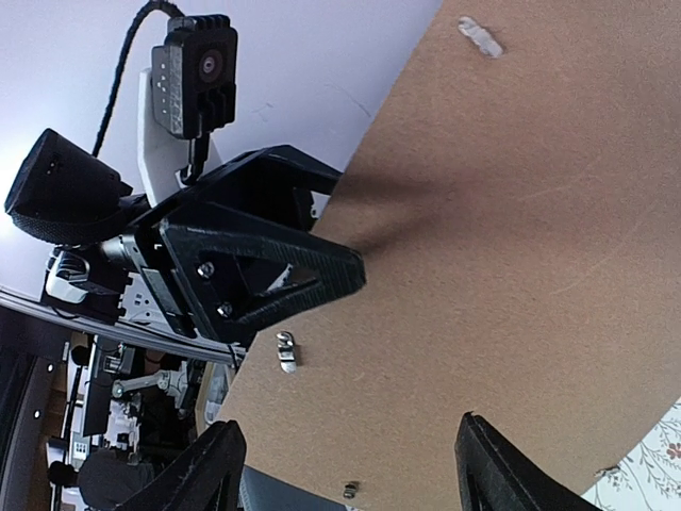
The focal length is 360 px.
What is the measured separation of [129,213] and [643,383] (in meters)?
0.36

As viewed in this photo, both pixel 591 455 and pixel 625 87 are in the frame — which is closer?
pixel 625 87

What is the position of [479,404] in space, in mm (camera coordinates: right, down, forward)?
(82, 90, 195)

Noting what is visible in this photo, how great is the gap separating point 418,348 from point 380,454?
8.8cm

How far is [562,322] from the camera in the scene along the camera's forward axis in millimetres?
173

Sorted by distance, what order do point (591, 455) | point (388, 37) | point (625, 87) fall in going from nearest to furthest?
point (625, 87), point (591, 455), point (388, 37)

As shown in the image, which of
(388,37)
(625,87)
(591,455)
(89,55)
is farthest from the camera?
(388,37)

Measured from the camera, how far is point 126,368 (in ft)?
2.91

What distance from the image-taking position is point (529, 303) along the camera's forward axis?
172 millimetres

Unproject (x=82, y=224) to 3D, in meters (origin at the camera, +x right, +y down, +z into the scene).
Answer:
(-0.148, -0.017, 0.170)

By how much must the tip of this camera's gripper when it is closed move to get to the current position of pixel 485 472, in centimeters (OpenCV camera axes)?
(3.3, -0.1, -2.2)

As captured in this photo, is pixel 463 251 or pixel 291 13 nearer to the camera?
pixel 463 251

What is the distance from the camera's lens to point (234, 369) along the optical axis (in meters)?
0.87

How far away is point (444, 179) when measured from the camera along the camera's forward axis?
15.8 cm

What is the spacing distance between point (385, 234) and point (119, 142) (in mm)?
608

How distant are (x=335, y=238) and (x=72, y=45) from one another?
0.64 m

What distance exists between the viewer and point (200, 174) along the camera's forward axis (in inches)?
6.74

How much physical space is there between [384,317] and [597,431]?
0.19 metres

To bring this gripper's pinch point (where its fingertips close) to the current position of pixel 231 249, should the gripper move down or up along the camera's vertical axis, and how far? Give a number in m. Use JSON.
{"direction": "up", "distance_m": 0.054}

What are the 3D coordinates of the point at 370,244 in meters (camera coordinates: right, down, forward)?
(0.013, -0.004, 0.171)

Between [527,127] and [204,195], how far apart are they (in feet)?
0.49

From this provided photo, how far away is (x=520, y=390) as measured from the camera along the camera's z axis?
0.19m

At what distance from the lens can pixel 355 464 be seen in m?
0.22

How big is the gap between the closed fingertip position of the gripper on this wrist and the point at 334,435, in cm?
13.5

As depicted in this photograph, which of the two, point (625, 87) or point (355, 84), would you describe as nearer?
point (625, 87)

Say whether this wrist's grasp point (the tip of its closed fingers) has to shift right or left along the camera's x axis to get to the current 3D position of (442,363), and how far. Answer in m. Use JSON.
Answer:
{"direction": "right", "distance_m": 0.053}

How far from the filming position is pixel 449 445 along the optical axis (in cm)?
20.8
